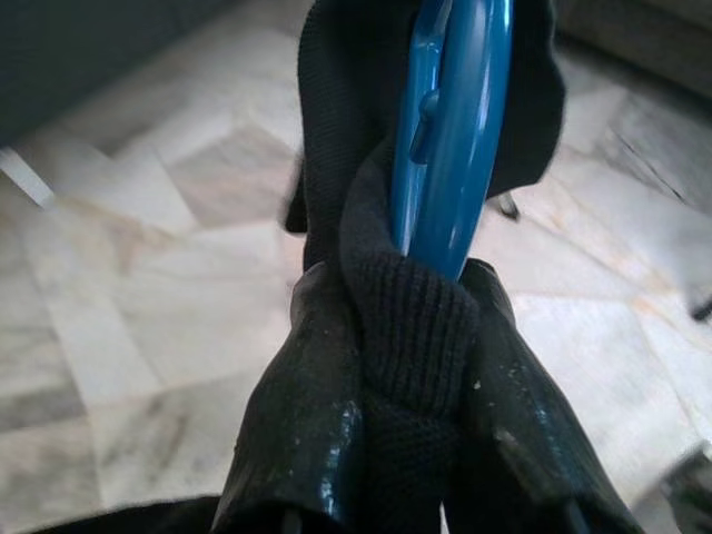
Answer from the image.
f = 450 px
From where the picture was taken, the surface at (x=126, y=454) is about 27.6 inches away.
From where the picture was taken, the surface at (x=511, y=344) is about 2.4 inches away.
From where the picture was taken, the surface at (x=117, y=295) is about 32.7 inches away.
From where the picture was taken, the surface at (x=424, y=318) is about 2.3 inches away.
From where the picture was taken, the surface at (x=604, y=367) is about 29.3 inches away.
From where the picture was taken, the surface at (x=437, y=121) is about 2.7 inches away.
